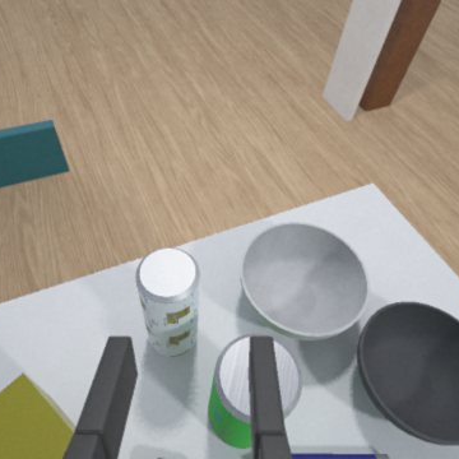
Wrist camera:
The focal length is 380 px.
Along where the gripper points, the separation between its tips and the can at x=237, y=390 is 0.10 m.
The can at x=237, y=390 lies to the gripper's right.
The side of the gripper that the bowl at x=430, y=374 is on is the right.
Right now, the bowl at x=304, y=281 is 0.38 m from the gripper tips.
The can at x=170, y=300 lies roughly 0.20 m from the fingertips.
